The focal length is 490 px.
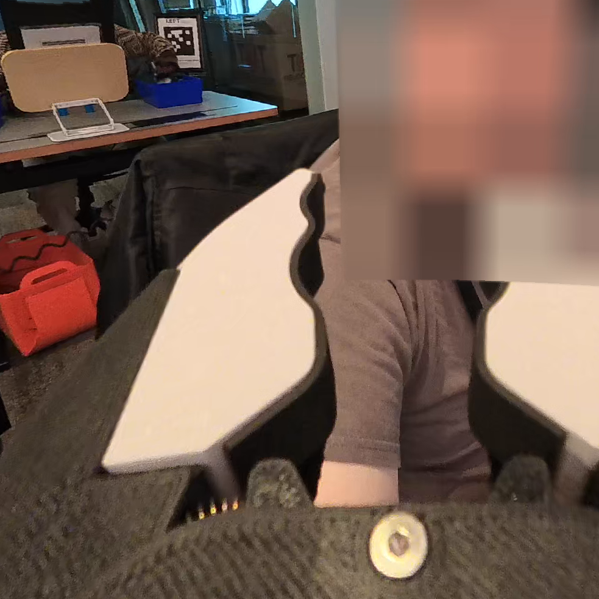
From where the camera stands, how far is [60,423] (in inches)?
3.11

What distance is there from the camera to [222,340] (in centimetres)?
8.5

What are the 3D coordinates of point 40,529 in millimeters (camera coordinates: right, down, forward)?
(-27, 24, 69)

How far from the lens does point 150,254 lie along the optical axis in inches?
22.82

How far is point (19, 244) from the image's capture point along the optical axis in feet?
7.250

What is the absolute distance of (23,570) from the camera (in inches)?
2.60

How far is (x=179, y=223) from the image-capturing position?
0.560 metres

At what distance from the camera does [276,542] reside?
0.058m

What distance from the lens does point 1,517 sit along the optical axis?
0.071 meters

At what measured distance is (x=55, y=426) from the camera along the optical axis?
0.079 metres
